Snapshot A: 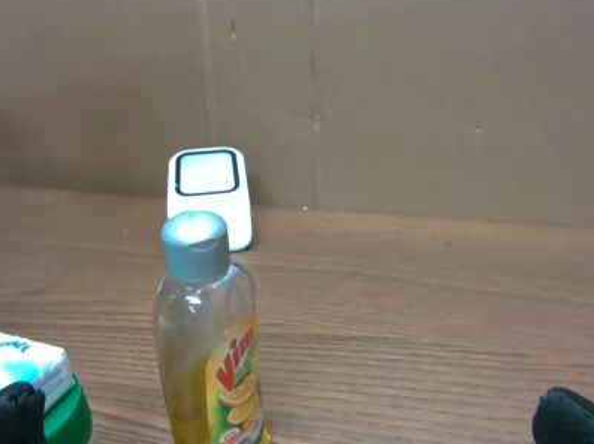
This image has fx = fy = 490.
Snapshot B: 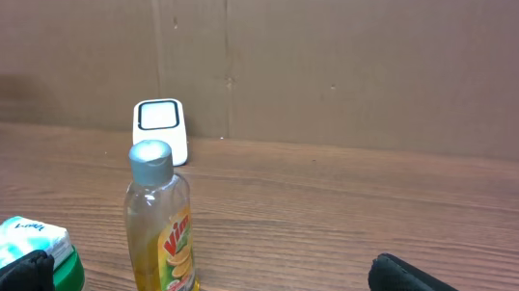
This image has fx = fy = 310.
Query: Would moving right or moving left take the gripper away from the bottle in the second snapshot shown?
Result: Right
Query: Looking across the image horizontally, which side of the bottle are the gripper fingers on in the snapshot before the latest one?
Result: Right
